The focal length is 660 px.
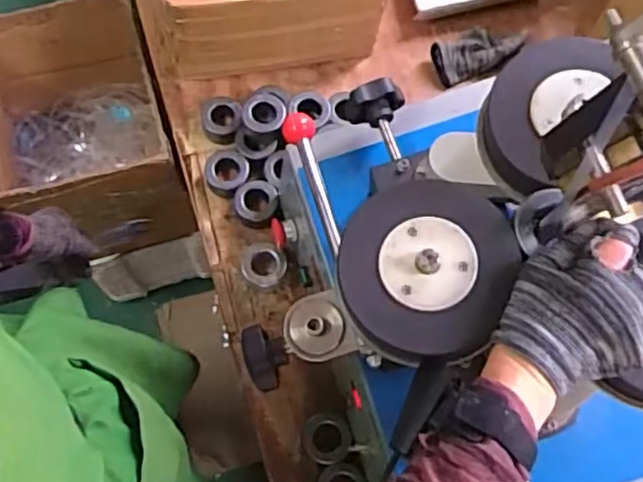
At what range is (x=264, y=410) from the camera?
2.761 ft

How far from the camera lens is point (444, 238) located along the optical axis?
1.599ft

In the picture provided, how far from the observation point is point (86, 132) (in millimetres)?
1192

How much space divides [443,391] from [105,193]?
68.2 cm

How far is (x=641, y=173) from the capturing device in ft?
1.331

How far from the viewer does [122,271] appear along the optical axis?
4.335 feet

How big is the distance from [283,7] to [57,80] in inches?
20.15

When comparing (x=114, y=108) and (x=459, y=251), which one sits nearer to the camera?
(x=459, y=251)

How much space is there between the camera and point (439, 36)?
1044mm

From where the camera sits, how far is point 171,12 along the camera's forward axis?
842 millimetres

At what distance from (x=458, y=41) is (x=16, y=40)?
704 mm

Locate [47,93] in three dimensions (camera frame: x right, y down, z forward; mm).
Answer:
(-497, -268, 1176)

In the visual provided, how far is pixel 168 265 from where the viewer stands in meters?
1.362

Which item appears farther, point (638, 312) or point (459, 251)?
point (459, 251)

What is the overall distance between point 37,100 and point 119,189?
34.6cm

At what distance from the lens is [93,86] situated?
119.2 centimetres

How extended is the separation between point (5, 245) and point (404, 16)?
698 mm

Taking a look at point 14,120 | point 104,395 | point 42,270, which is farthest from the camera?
point 14,120

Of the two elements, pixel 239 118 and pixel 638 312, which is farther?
pixel 239 118

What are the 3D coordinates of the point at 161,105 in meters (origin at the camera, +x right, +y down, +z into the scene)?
(-0.245, -0.208, 0.998)

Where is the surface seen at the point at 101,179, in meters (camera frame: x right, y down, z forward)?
(-0.320, -0.089, 0.945)

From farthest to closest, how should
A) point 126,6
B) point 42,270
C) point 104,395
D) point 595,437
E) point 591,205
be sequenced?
point 126,6, point 42,270, point 595,437, point 104,395, point 591,205

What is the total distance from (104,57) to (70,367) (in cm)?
74.5
